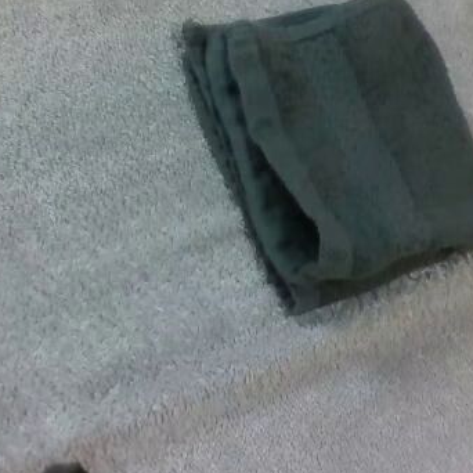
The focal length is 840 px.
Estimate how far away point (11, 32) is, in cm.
39.5
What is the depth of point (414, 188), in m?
0.446
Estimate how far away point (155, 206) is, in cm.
40.0
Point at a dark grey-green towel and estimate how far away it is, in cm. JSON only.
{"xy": [358, 172], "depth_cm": 43.5}
